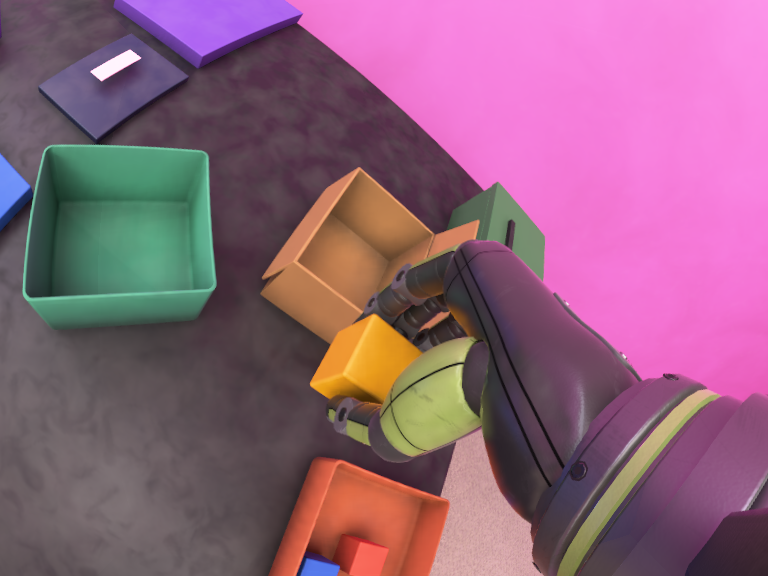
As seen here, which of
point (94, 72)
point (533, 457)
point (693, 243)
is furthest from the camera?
point (693, 243)

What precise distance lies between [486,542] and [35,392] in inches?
71.20

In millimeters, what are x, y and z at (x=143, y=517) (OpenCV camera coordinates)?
(-207, 197, 221)

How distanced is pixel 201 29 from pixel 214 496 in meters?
0.585

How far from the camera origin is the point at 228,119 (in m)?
0.405

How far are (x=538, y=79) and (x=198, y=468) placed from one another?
96.2cm

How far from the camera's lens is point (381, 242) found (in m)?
0.464

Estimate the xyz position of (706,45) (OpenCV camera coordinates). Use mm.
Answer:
(729, -548, 456)

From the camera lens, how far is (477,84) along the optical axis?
0.788 meters

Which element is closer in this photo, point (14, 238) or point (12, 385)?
point (12, 385)

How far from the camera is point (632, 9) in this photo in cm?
49.2

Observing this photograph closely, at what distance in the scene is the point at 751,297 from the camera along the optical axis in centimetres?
85.0

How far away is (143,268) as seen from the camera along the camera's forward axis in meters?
0.293

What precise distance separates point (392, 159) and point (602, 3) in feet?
2.010

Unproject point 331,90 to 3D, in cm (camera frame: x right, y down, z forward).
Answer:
(-8.8, -33.0, 54.4)

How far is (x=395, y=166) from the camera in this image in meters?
0.573

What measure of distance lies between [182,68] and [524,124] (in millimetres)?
784

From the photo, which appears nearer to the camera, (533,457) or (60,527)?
(533,457)

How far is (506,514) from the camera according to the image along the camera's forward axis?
1.521 meters

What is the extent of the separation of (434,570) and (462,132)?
1610 millimetres

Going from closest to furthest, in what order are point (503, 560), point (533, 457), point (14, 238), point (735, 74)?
point (533, 457) → point (14, 238) → point (735, 74) → point (503, 560)

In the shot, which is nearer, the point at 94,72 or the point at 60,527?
the point at 60,527

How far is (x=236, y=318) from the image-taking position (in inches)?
13.43
